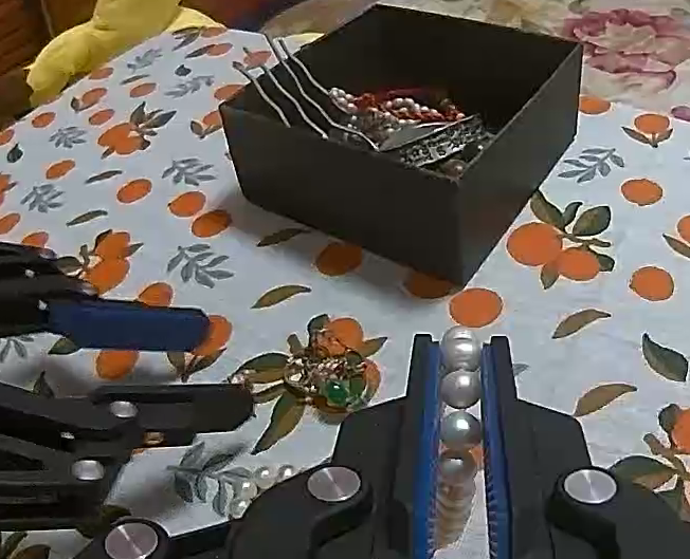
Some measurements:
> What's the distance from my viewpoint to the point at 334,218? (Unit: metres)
About 0.288 metres.
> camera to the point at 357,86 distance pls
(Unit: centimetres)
About 36.1 centimetres.
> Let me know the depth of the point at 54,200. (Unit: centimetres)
About 36.2 centimetres.
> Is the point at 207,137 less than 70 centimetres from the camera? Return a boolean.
True
